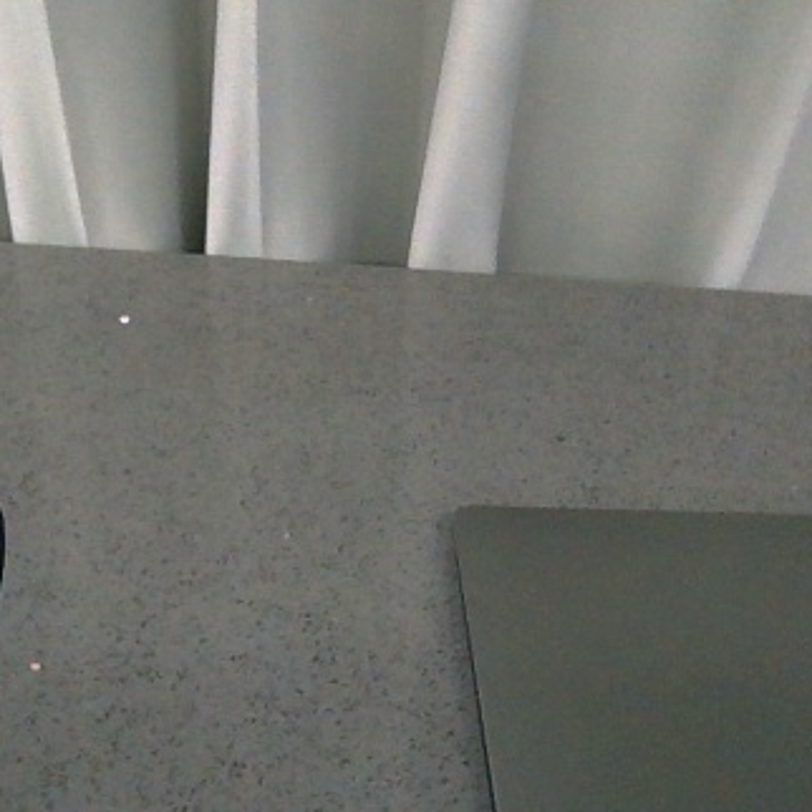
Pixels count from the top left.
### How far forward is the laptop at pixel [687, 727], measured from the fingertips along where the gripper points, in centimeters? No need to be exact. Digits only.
16

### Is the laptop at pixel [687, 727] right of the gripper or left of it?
right

